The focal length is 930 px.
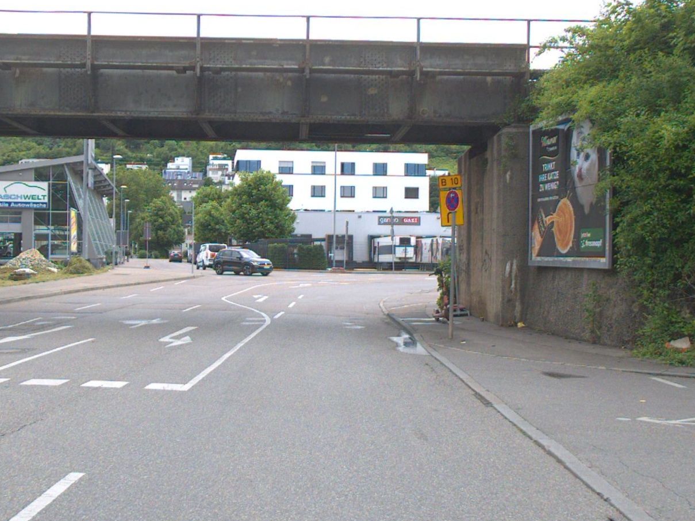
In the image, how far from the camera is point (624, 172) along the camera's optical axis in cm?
1540

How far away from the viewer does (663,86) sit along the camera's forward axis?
16.0m

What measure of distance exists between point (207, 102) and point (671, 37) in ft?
32.4

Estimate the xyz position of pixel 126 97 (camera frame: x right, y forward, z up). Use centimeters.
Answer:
(-511, 2113, 360)

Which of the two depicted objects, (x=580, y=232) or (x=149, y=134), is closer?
(x=580, y=232)

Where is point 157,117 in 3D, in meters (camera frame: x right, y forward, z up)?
(-4.33, 20.93, 3.12)

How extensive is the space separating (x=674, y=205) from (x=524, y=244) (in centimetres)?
596

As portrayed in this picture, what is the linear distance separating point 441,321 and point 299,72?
663 cm

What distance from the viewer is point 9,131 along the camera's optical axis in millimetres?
24924

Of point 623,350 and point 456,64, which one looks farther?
point 456,64

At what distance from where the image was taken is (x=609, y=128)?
1572cm

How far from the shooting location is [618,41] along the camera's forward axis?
16.4 metres

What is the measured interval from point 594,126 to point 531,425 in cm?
820

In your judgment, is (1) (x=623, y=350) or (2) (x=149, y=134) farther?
(2) (x=149, y=134)

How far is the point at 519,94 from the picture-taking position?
69.9ft

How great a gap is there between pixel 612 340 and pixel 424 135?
10447mm

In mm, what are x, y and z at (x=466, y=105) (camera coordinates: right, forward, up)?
(2716, 21519, 3384)

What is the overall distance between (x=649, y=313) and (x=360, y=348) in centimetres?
485

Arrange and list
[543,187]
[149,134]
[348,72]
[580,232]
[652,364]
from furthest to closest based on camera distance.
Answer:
[149,134] > [348,72] > [543,187] > [580,232] > [652,364]

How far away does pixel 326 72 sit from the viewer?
822 inches

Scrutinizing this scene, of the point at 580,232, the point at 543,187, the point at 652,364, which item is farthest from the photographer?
the point at 543,187

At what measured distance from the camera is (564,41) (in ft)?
61.9

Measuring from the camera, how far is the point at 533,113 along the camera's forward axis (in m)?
20.9
